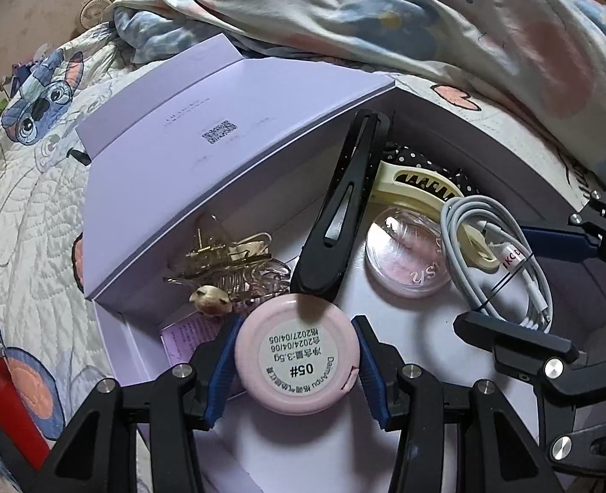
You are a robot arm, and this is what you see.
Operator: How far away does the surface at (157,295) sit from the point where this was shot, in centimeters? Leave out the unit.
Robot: 12.3
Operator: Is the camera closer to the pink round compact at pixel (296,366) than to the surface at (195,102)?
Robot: Yes.
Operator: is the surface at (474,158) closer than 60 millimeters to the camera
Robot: No.
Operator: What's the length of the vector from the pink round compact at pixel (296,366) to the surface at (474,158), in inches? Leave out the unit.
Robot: 6.0
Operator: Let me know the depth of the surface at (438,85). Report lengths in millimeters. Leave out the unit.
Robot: 241
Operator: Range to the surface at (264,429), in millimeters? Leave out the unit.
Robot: 110
